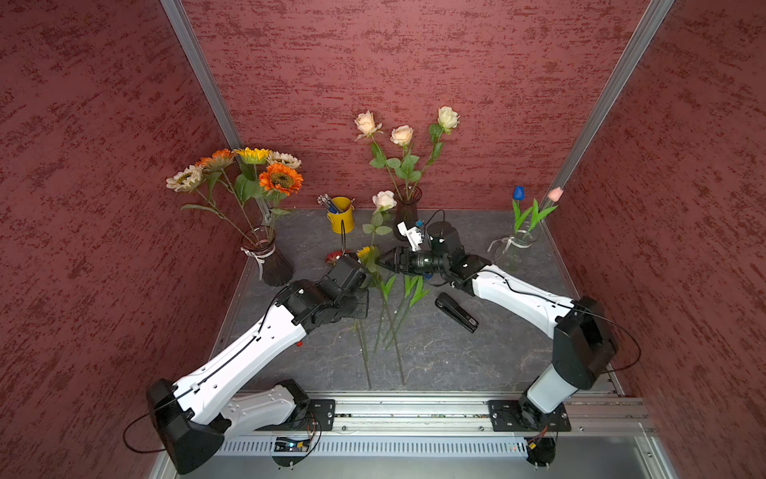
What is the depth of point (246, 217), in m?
0.849
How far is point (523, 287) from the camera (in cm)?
53.7
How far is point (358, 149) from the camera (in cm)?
104.0
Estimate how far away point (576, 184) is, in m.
1.060
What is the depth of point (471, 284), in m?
0.606
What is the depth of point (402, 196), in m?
1.023
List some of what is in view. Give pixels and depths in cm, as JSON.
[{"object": "blue tulip in vase", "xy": [518, 191], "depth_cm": 88.3}, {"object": "cream gerbera flower", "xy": [275, 157], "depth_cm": 79.8}, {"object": "pink tulip", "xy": [538, 214], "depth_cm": 92.0}, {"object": "orange gerbera flower", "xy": [221, 159], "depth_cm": 74.6}, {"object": "clear glass vase with ribbon", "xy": [514, 244], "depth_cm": 95.4}, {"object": "pens in cup", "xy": [324, 199], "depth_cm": 102.4}]
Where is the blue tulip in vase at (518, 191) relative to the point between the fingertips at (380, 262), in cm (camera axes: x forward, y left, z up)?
10.0, -41.9, 20.8
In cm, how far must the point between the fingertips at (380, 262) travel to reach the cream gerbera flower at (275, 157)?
41.2
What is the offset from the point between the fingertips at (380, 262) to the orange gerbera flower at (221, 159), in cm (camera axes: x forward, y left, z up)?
-3.6, 41.0, 27.0
